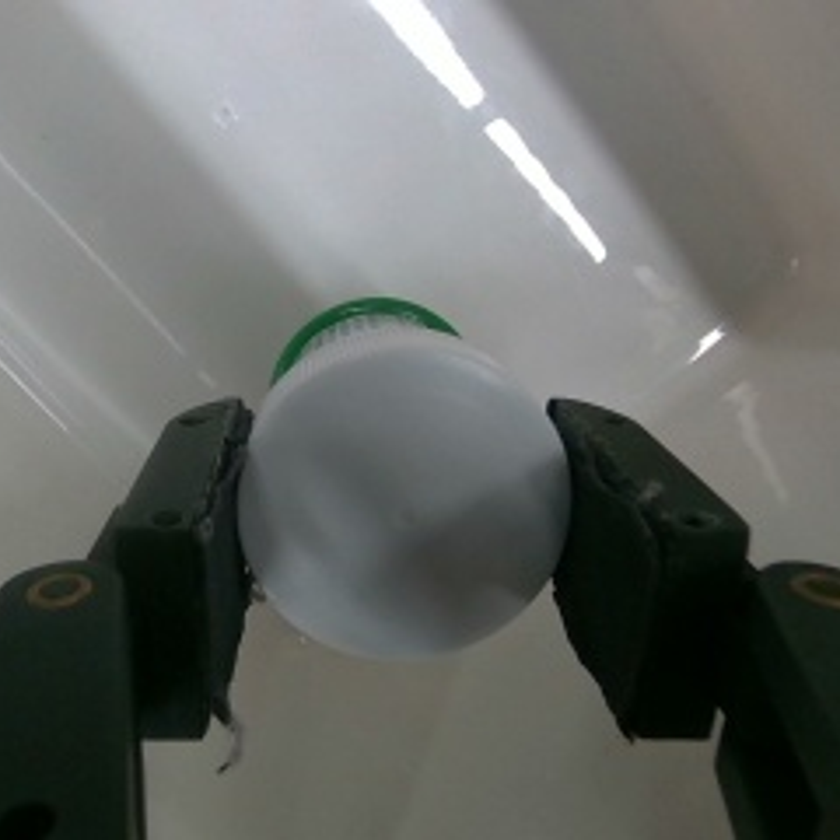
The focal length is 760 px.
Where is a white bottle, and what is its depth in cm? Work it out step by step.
Position in the image: (400, 516)
Edge pixels: (243, 473), (567, 500)
Span in pixels = sqrt((567 - 243)**2 + (500 - 473)**2) = 325 px
True span ~ 3.9 cm
Depth = focal length * true span / span in pixels = 760 * 3.9 / 325 = 9.1 cm
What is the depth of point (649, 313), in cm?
16.6
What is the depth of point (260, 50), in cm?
15.3
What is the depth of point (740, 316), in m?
0.16
